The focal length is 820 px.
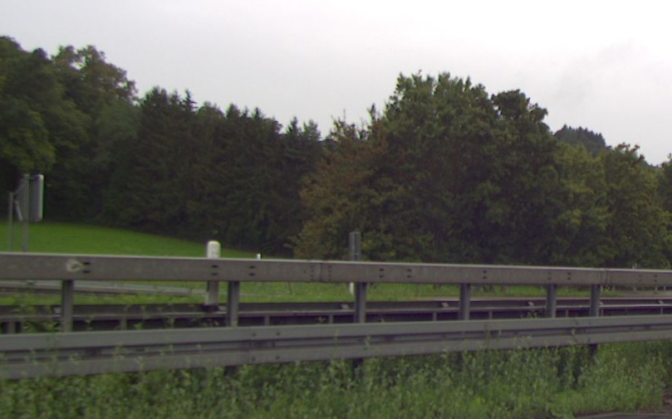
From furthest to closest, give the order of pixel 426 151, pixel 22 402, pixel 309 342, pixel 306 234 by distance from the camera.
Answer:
pixel 306 234 > pixel 426 151 > pixel 309 342 > pixel 22 402

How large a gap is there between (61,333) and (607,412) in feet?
17.4

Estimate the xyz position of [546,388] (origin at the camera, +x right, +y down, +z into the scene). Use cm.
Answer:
(220, 180, 831)

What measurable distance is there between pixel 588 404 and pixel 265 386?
338 centimetres

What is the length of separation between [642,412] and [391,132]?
92.8 feet

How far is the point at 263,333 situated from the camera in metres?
7.04

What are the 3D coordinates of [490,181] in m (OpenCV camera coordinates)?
(6.94, -1.26, 36.50)

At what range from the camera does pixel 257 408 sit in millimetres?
6789

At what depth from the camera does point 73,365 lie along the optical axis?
246 inches

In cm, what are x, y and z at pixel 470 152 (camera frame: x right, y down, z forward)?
(611, -253, 3718)

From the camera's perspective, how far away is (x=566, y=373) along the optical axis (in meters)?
8.75

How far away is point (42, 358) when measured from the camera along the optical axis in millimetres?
6196

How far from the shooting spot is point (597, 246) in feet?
131

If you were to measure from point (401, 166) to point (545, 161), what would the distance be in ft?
23.5

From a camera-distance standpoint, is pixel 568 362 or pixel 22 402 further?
pixel 568 362

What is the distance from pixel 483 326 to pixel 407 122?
28070 millimetres

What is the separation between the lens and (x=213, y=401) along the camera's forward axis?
679 centimetres

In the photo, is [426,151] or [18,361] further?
[426,151]

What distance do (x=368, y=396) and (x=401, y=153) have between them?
29.2m

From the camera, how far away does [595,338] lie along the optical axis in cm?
923

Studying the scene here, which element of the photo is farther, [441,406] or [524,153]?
[524,153]

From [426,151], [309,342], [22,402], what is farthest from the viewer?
[426,151]

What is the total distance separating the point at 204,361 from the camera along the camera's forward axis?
6742 millimetres
